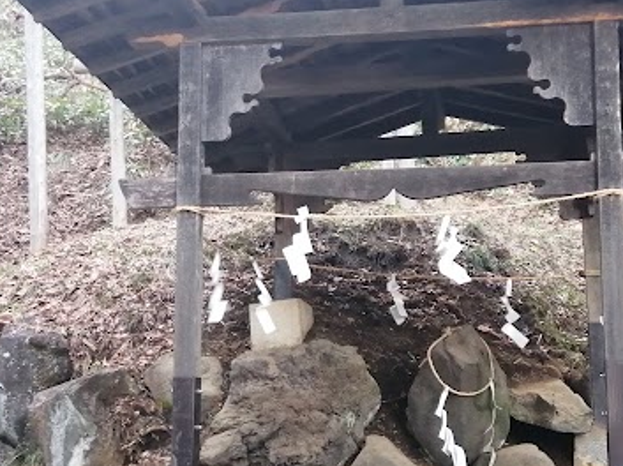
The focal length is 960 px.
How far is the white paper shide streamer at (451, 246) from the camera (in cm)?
543.4
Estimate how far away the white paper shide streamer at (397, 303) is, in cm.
701.8
